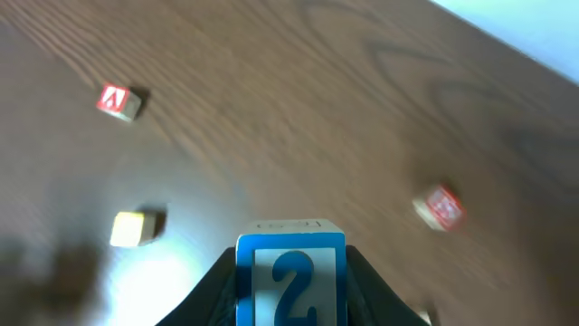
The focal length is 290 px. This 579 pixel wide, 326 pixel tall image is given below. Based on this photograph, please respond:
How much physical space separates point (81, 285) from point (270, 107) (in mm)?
302

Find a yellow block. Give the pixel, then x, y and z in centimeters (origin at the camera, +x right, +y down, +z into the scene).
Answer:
(136,229), at (-16.1, 7.3, 31.2)

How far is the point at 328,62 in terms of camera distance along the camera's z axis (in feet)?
1.224

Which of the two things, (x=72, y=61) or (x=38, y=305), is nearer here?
(x=38, y=305)

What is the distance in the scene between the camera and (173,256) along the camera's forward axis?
33.7 cm

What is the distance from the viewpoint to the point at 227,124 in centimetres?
36.3

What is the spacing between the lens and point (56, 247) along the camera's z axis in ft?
1.121

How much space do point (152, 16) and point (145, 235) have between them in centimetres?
28.6

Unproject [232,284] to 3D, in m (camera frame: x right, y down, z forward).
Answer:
(-0.015, 0.033, 0.079)

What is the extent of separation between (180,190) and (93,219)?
109 millimetres

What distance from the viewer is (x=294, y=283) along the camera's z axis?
0.258ft

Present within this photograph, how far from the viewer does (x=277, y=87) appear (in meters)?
0.369

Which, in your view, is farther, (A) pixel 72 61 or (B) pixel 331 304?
(A) pixel 72 61

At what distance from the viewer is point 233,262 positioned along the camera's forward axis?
0.085 meters

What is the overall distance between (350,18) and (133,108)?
299 millimetres

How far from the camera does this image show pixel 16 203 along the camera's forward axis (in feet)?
1.154

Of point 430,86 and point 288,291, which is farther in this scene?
point 430,86

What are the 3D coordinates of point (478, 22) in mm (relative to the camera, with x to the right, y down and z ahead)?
(246, -179, 374)
